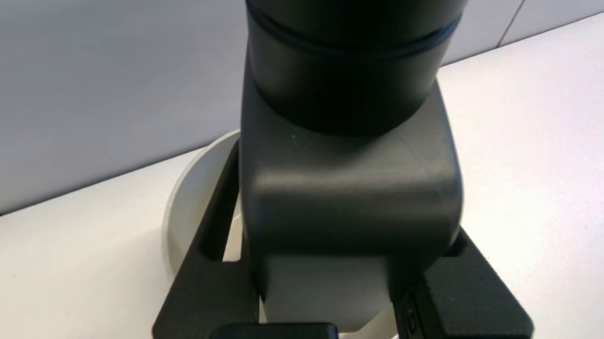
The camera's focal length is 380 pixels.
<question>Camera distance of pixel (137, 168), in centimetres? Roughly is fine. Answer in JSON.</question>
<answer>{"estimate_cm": 25}</answer>
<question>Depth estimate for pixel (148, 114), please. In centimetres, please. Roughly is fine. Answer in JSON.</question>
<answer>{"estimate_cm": 21}</answer>
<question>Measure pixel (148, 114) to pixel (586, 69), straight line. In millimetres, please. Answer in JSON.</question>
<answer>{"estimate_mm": 402}</answer>
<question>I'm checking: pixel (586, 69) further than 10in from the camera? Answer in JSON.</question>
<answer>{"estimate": true}</answer>
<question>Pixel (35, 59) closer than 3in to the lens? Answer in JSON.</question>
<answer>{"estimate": false}</answer>
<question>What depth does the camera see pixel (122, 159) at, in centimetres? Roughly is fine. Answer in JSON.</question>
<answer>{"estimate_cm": 23}</answer>
